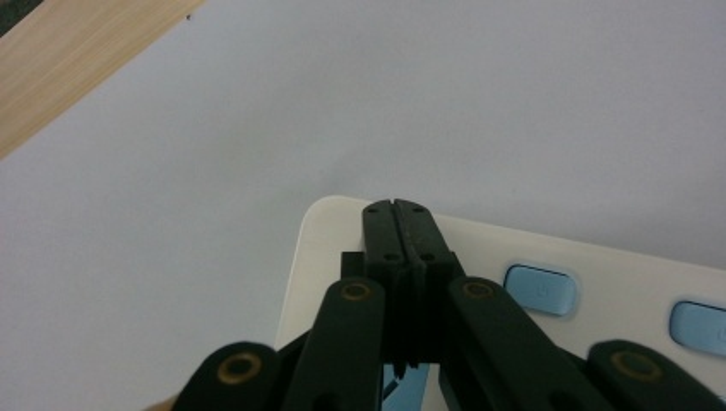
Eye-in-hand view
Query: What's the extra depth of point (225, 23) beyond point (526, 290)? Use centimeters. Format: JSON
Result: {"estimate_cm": 7.2}
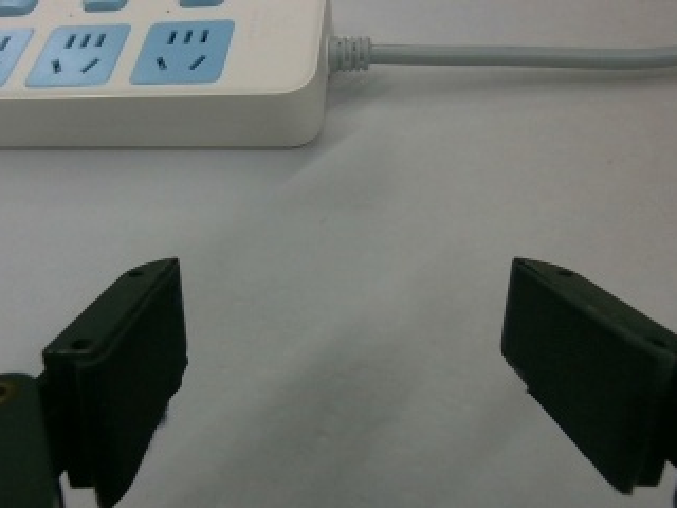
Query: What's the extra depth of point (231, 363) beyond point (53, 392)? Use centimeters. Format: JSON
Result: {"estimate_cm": 7.8}
